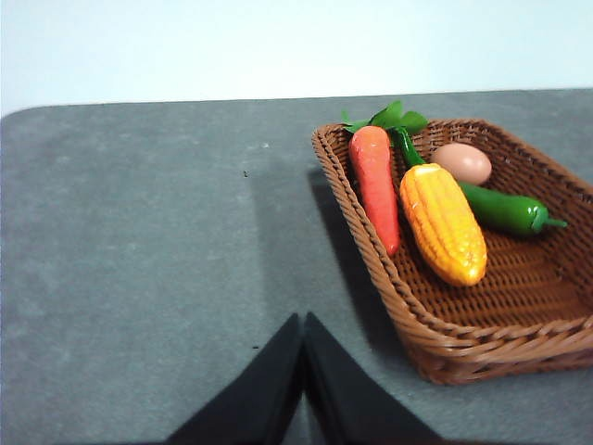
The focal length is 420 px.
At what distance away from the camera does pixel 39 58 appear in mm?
635

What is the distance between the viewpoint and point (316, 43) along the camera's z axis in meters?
0.685

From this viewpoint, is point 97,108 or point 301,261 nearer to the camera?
point 301,261

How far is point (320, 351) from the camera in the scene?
0.313 feet

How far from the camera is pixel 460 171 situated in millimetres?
405

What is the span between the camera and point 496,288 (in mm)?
305

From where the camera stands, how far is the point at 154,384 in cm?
24.9

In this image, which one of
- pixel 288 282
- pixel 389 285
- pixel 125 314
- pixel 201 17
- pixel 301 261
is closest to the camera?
pixel 389 285

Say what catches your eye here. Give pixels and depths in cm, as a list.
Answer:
- green pepper [500,208]: 34.7 cm
- corn [443,223]: 29.8 cm
- egg [461,163]: 40.6 cm
- carrot [375,180]: 36.6 cm

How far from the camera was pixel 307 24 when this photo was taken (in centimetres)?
66.6

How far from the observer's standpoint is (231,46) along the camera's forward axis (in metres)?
0.668

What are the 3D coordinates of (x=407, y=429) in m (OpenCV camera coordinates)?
(0.017, 0.033, 0.068)

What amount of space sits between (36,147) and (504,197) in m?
0.543

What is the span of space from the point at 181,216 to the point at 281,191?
4.21 inches

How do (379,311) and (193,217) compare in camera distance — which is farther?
(193,217)

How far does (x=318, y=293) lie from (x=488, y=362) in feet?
0.473

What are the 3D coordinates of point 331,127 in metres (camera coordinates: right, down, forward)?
(0.029, -0.099, 0.433)

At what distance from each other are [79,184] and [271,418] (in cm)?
45.4
